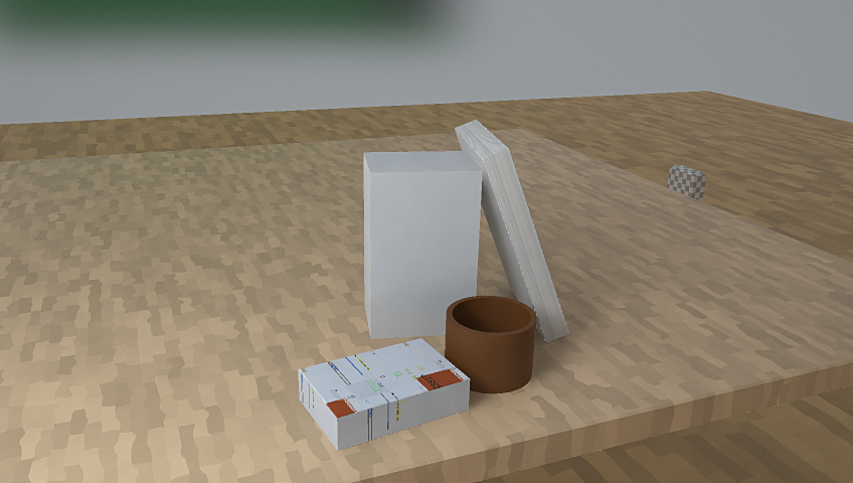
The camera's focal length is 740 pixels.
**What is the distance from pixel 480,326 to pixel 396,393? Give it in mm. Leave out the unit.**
139

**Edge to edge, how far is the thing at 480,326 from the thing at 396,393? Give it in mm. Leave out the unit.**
11

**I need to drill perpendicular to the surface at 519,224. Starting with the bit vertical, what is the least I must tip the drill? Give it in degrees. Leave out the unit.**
90

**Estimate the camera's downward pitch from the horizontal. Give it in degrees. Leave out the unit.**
20

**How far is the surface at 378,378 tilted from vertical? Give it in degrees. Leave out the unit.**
90

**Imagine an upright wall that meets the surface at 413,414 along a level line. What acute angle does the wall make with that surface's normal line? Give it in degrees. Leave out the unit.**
90

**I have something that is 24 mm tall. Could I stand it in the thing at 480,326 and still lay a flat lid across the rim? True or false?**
true

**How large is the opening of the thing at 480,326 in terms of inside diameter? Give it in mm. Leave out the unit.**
67

